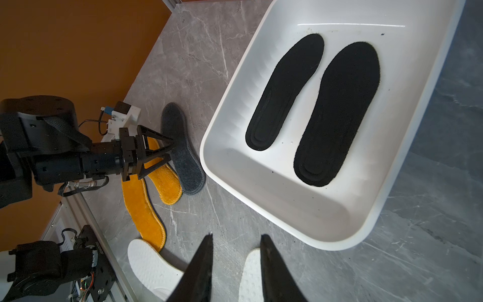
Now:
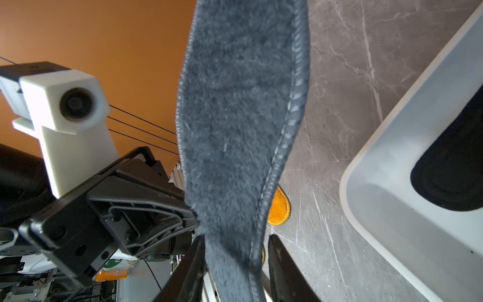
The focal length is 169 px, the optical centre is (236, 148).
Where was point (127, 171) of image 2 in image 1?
moved
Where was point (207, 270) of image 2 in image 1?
[116, 280]
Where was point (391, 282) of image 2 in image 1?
[243, 209]
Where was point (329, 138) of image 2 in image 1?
[205, 123]
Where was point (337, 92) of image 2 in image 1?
[208, 89]
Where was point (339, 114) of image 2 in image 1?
[210, 105]
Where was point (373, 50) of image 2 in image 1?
[227, 58]
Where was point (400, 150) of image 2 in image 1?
[240, 122]
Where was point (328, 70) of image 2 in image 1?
[202, 73]
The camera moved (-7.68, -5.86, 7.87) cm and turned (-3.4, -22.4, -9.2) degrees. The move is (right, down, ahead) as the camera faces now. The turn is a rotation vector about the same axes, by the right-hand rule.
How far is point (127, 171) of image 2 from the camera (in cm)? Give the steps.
Same point in image 1: it moved, so can't triangulate
Depth by eye ≈ 13.4 cm
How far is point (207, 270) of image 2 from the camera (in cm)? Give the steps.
Same point in image 1: (116, 280)
Lens distortion: small, but non-square pixels can throw off triangulation
Depth by eye ≈ 40.7 cm
